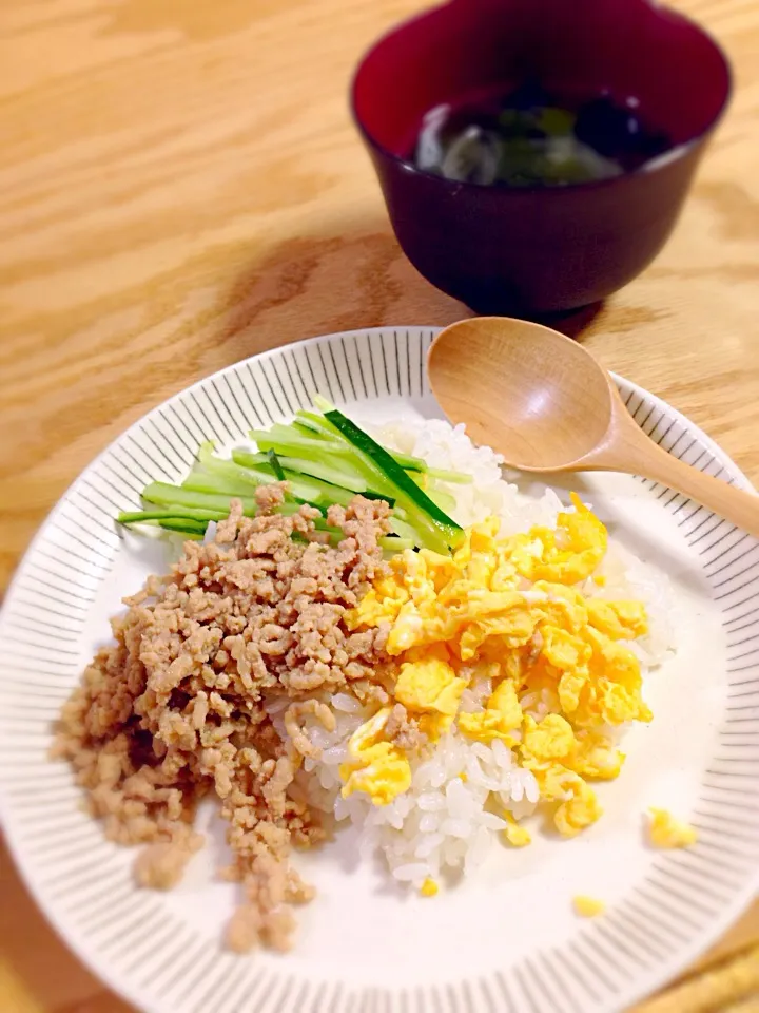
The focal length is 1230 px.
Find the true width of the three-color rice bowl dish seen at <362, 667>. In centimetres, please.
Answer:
17.3 cm.
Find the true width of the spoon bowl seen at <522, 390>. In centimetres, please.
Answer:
4.2 cm.
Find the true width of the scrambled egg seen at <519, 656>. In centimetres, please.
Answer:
8.8 cm.
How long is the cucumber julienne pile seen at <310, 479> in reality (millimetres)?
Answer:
100 mm.
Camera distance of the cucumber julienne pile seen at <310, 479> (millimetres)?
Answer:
389 mm.
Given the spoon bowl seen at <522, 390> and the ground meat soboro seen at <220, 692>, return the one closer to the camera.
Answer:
The ground meat soboro.
